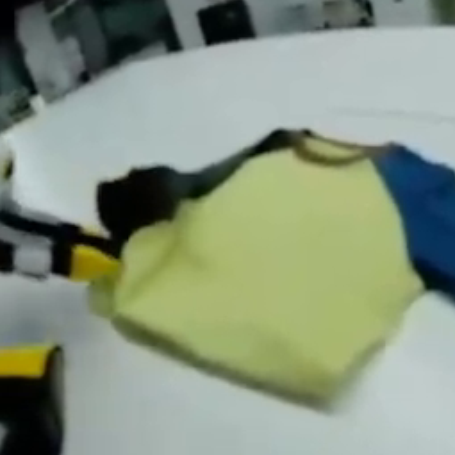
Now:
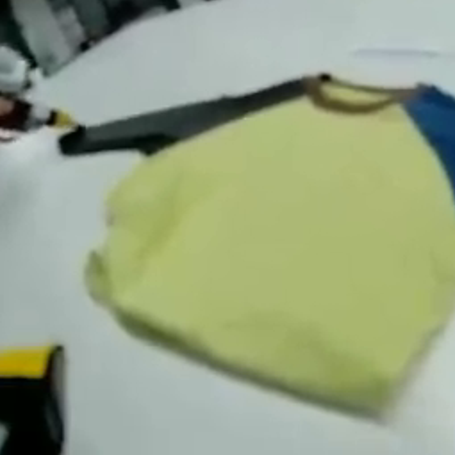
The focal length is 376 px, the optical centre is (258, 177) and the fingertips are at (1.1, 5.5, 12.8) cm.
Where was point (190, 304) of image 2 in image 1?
[181, 315]
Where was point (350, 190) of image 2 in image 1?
[319, 230]
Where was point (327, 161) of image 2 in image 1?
[302, 206]
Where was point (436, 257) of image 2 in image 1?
[383, 287]
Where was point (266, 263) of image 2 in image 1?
[245, 286]
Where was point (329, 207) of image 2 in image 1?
[300, 244]
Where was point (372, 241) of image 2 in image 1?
[332, 272]
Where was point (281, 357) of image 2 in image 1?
[253, 359]
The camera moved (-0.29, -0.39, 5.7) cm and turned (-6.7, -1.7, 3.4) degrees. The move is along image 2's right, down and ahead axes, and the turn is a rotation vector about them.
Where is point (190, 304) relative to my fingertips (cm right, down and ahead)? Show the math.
Match in image 1: (181, 315)
Lens distortion: too large to triangulate
Depth ≈ 23.3 cm
Right of the camera ≈ -4.5 cm
Down from the camera ≈ 8.3 cm
From the fingertips = (right, down, depth) − fingertips = (-4.5, 8.3, 23.3) − (1.1, 5.5, 12.8) = (-5.6, 2.8, 10.5) cm
Between the fingers? no
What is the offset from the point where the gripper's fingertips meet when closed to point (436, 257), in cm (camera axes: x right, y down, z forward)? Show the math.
Match in image 1: (383, 287)
Lens distortion: too large to triangulate
Depth ≈ 20.6 cm
Right of the camera ≈ 10.7 cm
Down from the camera ≈ 4.9 cm
From the fingertips = (right, down, depth) − fingertips = (10.7, 4.9, 20.6) − (1.1, 5.5, 12.8) = (9.6, -0.6, 7.8) cm
Between the fingers? no
